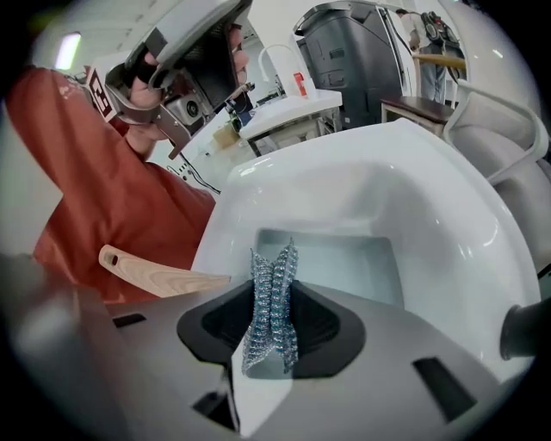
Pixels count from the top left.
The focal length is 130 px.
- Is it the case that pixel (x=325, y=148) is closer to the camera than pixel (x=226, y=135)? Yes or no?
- yes
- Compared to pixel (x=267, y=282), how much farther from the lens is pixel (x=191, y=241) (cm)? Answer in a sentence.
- Taking pixel (x=267, y=282) as the reference, pixel (x=191, y=241) is farther away by 9.2 centimeters.
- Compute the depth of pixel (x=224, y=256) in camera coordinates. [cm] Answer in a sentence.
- In this image, the depth of pixel (x=224, y=256) is roughly 15.1 centimeters.
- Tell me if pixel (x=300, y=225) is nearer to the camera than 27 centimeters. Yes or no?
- yes
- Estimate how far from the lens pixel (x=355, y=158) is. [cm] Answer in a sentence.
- Pixel (x=355, y=158) lies at roughly 17.0 centimeters from the camera.
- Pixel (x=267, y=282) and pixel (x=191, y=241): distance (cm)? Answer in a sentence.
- Pixel (x=267, y=282) and pixel (x=191, y=241) are 15.7 centimeters apart.
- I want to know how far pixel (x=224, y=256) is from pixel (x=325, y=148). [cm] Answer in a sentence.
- The distance of pixel (x=224, y=256) from pixel (x=325, y=148) is about 23.1 centimeters.
